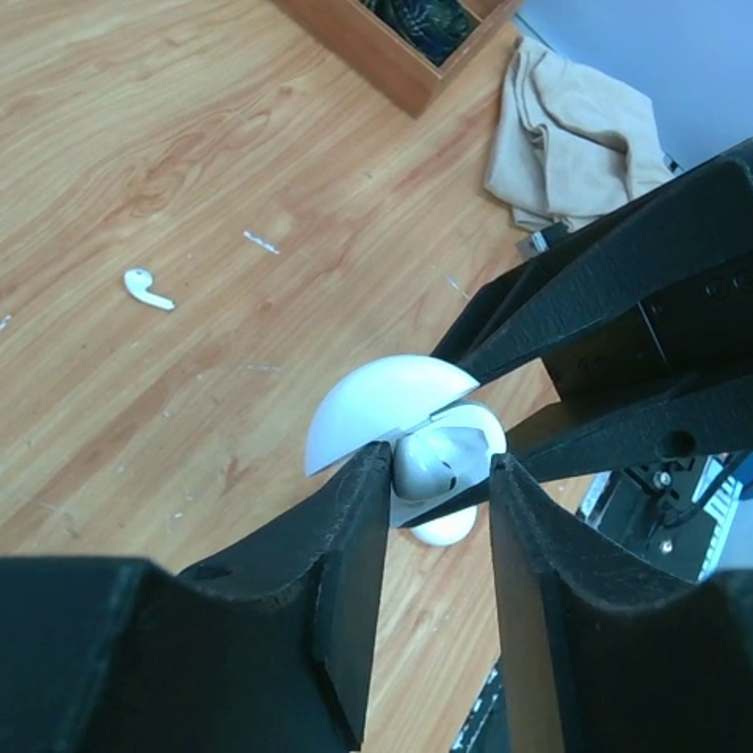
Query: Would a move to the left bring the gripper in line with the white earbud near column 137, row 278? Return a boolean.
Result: True
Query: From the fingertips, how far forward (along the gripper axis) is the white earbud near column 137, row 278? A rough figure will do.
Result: 0.20 m.
